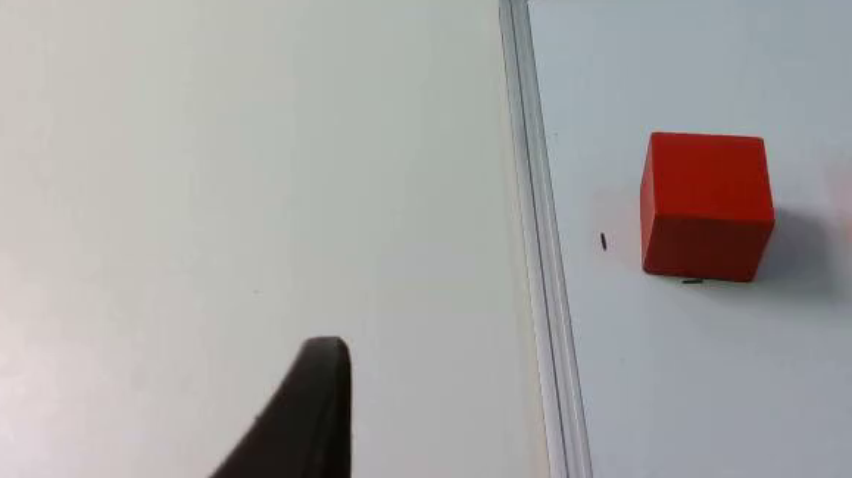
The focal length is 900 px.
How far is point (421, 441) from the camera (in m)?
0.389
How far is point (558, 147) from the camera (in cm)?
49.1
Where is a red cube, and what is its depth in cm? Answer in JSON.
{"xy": [707, 202], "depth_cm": 39.6}
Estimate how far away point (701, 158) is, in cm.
41.3
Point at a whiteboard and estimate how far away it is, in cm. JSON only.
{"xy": [712, 378], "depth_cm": 39.7}
